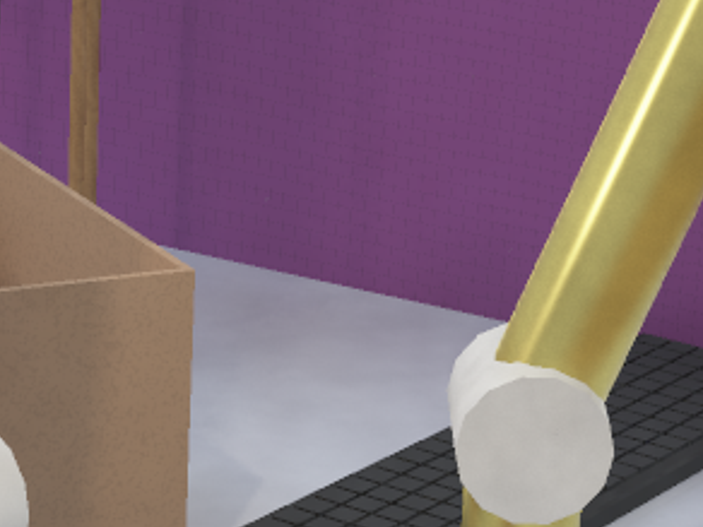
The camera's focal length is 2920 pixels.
1. Compute the norm of the vector from the spot at pixel [386, 46] to the spot at pixel [444, 42].
1. 0.02 meters
2. 0.04 meters
2
2. In terms of distance to the camera, which is greater: the spot at pixel [176, 400] or the spot at pixel [386, 46]?
1. the spot at pixel [176, 400]
2. the spot at pixel [386, 46]
2
3. depth from camera for the spot at pixel [444, 42]
1. 1.11 meters
2. 1.85 meters
2
4. Quick check: how far is the spot at pixel [343, 75] from the spot at pixel [148, 415]?
1. 0.54 meters
2. 0.27 meters
3. 1.11 meters
1
5. So is the spot at pixel [465, 203] further from the camera than 4 meters, would you say?
1. No
2. Yes
1
